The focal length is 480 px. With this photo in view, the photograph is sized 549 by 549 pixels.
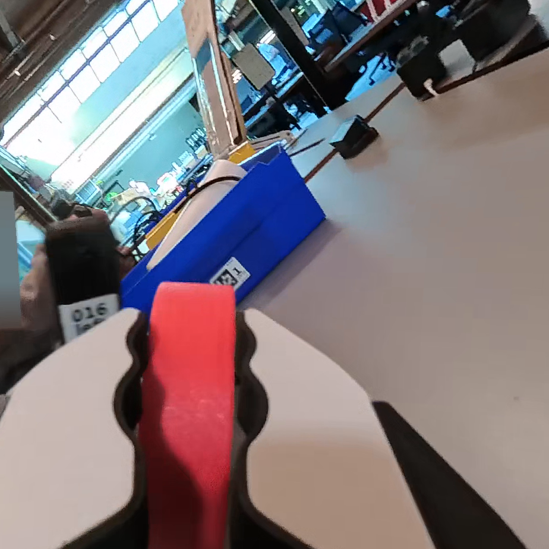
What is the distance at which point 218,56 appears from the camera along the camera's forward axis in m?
1.271

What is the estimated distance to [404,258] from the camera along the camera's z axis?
14.74 inches

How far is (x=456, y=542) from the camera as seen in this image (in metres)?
0.069

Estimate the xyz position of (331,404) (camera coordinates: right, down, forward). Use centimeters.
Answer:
(1.0, 2.7, 9.5)

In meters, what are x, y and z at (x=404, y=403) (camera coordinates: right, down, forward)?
(0.062, 0.067, 0.244)

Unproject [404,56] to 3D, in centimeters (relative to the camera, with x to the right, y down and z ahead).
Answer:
(16.3, -28.2, 74.0)

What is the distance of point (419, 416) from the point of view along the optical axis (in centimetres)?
23.0

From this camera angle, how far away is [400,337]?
29.5 cm

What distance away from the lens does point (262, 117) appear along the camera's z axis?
4478mm

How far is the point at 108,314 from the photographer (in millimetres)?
308

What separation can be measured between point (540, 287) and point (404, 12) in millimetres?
2766

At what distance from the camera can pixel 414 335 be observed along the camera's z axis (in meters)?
0.287

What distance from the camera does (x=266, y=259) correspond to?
0.573 m
